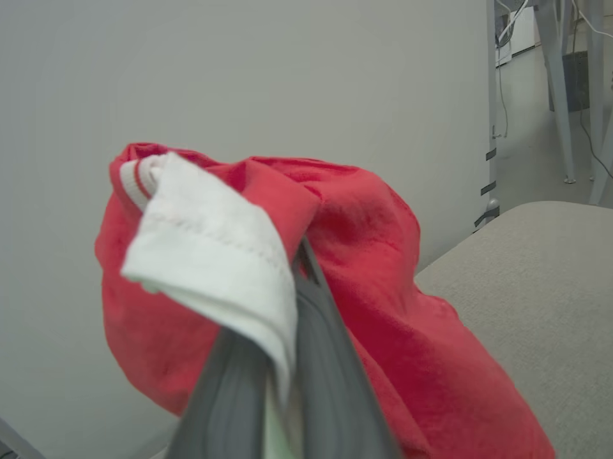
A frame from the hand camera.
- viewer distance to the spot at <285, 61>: 50.2 cm
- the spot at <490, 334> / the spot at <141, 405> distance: 61.0 cm
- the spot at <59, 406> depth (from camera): 50.3 cm
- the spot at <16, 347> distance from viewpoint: 43.8 cm
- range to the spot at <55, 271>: 43.1 cm
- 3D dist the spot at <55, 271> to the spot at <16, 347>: 14.8 cm
